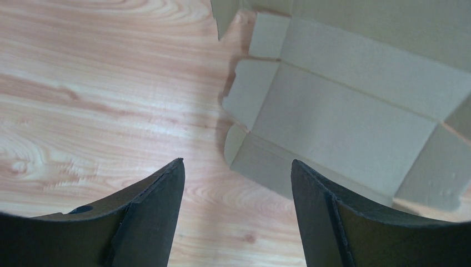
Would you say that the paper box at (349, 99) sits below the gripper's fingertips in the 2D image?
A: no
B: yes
A
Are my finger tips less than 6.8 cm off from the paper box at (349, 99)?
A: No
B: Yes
A
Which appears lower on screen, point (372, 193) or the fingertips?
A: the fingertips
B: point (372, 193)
B
